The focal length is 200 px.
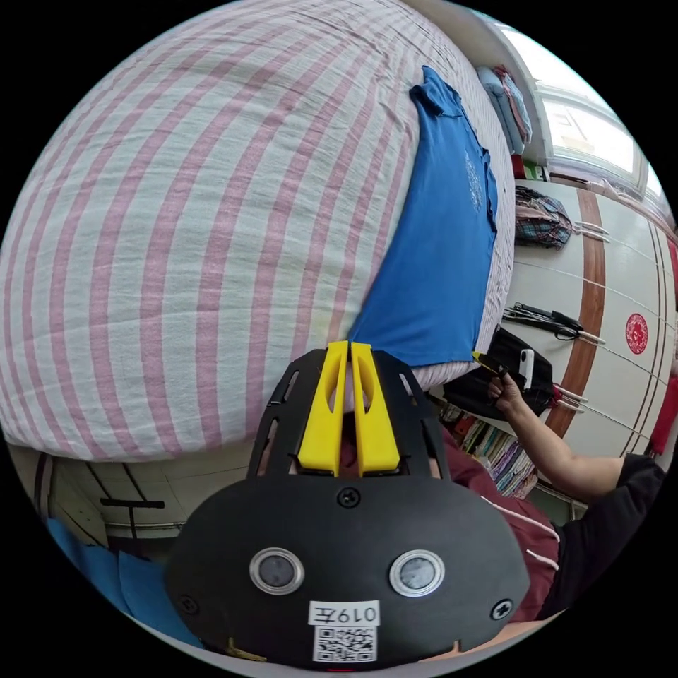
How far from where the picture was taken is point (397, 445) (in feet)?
0.213

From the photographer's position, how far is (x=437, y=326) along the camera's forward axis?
12.44 inches

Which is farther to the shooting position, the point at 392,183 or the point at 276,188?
the point at 392,183

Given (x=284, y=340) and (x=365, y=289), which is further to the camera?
(x=365, y=289)

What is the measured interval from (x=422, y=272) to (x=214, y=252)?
9.53 inches

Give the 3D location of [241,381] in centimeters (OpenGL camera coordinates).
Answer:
(-7.3, -2.8, -13.4)

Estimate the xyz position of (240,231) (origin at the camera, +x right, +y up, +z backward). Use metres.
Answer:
(-0.066, 0.073, -0.108)

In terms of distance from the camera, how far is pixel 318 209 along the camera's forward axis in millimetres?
140

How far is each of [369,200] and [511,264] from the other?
119.1cm

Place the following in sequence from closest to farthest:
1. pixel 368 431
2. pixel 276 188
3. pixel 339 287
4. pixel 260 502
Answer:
pixel 260 502 < pixel 368 431 < pixel 276 188 < pixel 339 287

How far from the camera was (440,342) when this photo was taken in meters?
0.338

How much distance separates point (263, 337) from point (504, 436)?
224.7cm

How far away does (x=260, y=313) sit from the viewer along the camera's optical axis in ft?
0.436

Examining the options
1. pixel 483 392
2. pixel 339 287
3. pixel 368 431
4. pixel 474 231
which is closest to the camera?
pixel 368 431

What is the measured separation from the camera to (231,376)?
0.421 feet

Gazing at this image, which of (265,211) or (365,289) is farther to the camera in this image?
(365,289)

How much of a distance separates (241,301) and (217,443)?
0.121m

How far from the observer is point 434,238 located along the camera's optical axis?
0.811 feet

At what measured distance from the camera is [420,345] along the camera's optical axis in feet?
0.947

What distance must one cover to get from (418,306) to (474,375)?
157.4 centimetres

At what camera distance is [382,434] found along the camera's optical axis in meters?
0.069

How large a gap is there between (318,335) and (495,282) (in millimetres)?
802

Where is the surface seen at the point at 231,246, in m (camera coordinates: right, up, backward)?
(-0.071, 0.062, -0.107)
